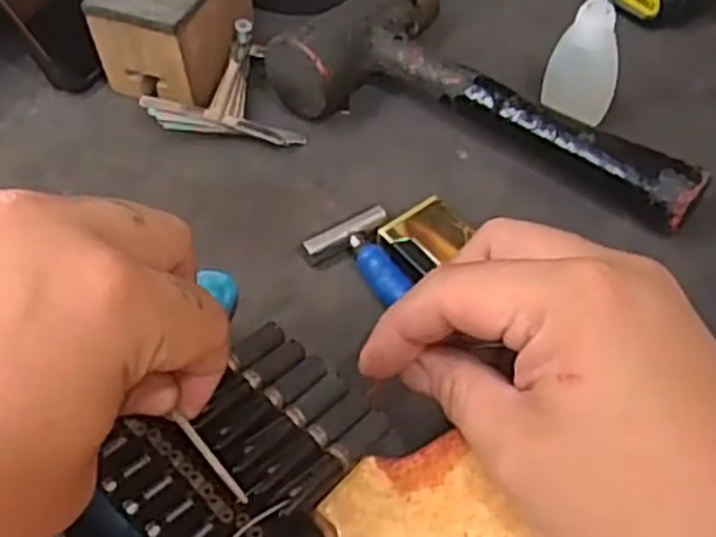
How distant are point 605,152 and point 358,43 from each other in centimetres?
13.1

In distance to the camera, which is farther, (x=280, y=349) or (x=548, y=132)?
(x=548, y=132)

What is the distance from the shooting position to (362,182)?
0.40 metres

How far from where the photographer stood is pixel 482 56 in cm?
44.1

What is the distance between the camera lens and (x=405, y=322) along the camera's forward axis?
0.873 ft

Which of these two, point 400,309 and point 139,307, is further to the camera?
point 400,309

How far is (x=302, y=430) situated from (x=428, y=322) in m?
0.06

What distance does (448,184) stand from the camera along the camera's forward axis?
0.39 meters

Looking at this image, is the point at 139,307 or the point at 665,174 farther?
the point at 665,174

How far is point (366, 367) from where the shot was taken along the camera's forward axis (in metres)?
0.28

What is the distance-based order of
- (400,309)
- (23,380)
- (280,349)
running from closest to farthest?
(23,380), (400,309), (280,349)

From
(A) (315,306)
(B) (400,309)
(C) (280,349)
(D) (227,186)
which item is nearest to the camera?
(B) (400,309)

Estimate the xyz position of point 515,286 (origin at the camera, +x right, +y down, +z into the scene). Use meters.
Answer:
(0.044, 0.005, 0.233)

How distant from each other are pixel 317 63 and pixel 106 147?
0.372 ft

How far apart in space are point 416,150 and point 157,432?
20.2cm

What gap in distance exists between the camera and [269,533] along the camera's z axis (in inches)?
10.02

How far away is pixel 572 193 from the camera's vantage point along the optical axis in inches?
15.40

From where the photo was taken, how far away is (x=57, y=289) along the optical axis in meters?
0.18

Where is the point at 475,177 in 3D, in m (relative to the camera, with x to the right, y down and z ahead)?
(0.056, -0.044, 0.397)

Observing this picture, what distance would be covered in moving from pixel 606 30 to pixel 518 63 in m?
0.06

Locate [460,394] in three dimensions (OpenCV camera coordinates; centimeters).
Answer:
(3.3, 4.0, 26.1)

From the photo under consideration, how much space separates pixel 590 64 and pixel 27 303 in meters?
0.30

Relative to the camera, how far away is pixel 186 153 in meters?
0.41
